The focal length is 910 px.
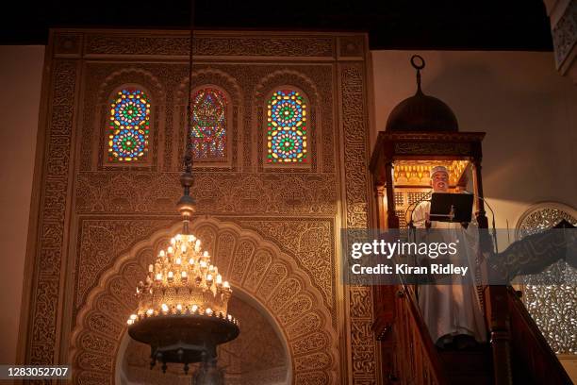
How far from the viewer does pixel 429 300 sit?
6.92m

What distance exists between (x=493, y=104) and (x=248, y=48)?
2416 millimetres

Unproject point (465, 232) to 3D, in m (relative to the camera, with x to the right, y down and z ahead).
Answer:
(1.42, 0.32, 7.27)

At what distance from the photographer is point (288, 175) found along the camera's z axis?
832 cm

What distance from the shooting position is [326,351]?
7.74 m

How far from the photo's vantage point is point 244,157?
27.6ft

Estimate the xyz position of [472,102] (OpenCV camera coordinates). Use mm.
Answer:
(1761, -860, 8680)

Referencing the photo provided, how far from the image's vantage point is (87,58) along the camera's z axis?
28.6 feet

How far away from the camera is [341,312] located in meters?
7.85

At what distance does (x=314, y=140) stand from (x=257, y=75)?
33.8 inches

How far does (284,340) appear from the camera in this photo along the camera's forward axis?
7.80 m

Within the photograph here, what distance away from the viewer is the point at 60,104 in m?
8.54

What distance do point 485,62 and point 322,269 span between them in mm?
2667

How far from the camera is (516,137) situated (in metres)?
8.53

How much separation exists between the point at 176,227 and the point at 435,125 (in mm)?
2430

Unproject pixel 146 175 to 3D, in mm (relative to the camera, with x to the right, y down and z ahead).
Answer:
(-1291, -150, 8266)

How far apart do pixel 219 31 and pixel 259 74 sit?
592 mm

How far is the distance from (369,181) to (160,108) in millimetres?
2081

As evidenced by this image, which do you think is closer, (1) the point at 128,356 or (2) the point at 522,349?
(2) the point at 522,349

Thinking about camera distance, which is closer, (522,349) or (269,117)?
(522,349)

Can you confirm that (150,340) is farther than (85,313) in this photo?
No
